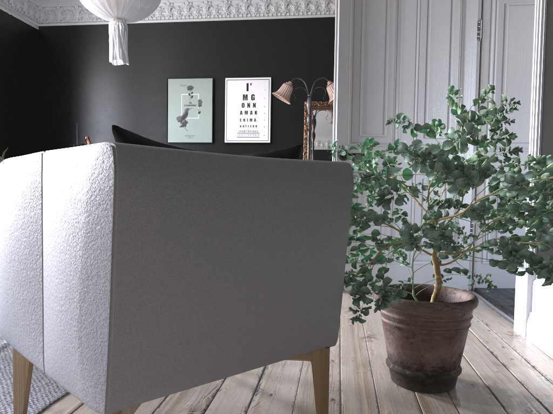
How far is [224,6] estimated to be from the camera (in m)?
7.74

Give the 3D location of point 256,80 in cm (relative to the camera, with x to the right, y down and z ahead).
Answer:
(-33, -221, 776)

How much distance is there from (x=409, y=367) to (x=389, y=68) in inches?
94.1

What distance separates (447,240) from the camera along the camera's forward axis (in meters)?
1.28

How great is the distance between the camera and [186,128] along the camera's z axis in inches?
313

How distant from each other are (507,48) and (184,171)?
11.2 ft

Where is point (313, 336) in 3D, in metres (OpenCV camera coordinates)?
(0.10, 0.33, 1.33)

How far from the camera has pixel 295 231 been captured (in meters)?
1.20

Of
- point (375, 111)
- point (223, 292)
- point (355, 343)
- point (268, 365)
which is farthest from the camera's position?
point (375, 111)

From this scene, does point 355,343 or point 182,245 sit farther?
point 355,343

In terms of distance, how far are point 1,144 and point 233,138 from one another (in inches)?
141

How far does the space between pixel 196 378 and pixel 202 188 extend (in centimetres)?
44

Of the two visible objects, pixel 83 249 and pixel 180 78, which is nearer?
pixel 83 249

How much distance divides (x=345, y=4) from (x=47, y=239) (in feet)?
9.56

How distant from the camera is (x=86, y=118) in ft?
27.0

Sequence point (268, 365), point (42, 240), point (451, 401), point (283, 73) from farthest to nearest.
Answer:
point (283, 73)
point (268, 365)
point (451, 401)
point (42, 240)

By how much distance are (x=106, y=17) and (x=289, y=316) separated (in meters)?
3.96

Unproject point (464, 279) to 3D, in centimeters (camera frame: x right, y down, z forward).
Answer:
(141, 47, 359)

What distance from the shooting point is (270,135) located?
25.5ft

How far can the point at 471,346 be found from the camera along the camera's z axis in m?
2.26

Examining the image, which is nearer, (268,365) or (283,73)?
(268,365)

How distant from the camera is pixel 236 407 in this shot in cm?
158

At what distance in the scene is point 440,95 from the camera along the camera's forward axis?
3.51 meters
